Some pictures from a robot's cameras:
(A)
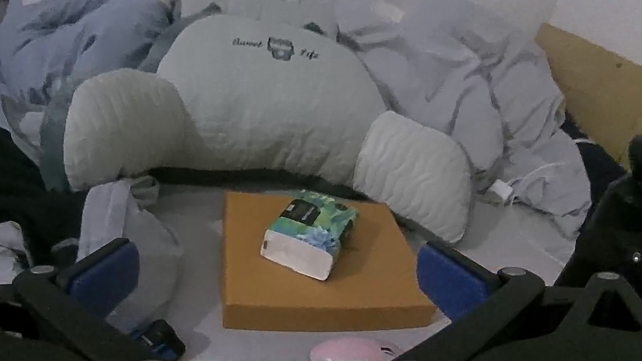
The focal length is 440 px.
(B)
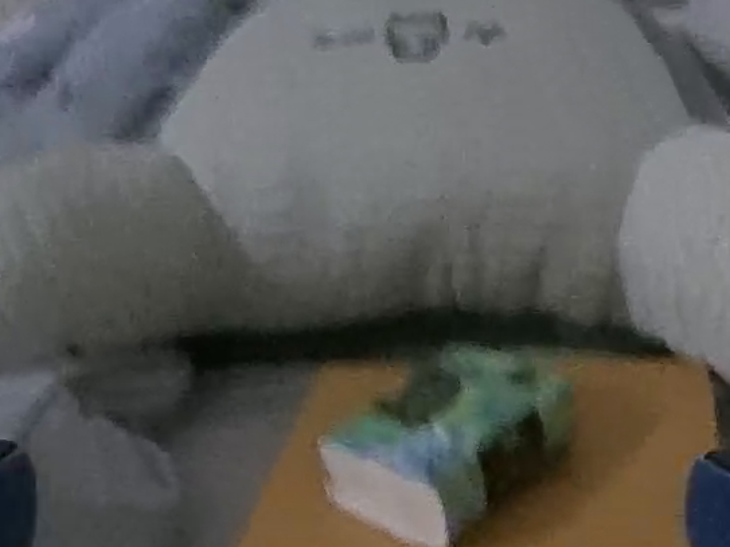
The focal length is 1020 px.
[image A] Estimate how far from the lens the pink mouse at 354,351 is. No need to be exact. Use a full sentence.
The camera sees the pink mouse at 354,351 at a depth of 46 centimeters.

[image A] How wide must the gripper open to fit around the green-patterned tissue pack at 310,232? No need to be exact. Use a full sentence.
The estimated width of the green-patterned tissue pack at 310,232 is 9 centimeters.

